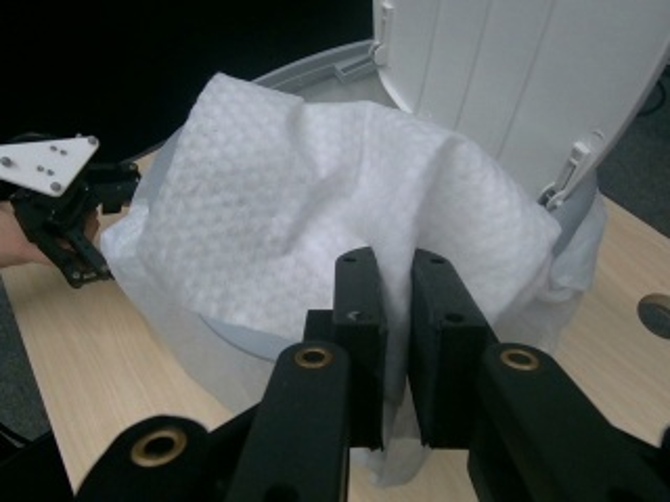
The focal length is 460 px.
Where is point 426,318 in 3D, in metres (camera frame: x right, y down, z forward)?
(0.016, 0.012, 0.082)

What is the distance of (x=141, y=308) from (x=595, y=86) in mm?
227

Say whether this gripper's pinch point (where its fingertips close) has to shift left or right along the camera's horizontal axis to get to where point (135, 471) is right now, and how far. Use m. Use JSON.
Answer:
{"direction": "left", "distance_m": 0.033}

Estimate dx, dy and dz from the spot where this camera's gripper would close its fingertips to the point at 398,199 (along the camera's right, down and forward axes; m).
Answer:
(0.006, -0.020, 0.009)

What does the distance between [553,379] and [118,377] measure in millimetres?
452

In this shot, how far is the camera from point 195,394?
0.419m

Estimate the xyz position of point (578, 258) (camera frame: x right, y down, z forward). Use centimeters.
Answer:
(10.7, 0.3, 19.6)

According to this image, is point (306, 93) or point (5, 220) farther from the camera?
point (5, 220)

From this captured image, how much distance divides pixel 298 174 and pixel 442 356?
82 mm

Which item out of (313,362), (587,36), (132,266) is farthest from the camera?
(132,266)

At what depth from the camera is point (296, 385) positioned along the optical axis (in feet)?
0.207

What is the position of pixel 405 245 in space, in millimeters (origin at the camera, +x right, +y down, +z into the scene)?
(17, -1, 108)

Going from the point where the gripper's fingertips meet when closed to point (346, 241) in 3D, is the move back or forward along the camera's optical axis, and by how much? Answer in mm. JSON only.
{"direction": "forward", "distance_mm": 26}

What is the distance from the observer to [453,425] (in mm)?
77

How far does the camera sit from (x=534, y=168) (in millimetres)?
209

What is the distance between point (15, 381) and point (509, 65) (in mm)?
1367

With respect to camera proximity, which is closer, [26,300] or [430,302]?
[430,302]

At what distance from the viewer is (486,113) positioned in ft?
0.736

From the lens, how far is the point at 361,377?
7.7cm

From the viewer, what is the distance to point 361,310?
8.0 cm

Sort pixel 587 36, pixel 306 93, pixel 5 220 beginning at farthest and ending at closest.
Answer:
pixel 5 220, pixel 306 93, pixel 587 36

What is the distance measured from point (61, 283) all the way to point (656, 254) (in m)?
0.633

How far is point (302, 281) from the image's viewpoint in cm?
13.8

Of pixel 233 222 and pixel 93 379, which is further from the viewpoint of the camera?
pixel 93 379

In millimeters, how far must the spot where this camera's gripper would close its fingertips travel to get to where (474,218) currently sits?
40

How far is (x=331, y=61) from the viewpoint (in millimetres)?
278

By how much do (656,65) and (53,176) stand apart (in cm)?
38.3
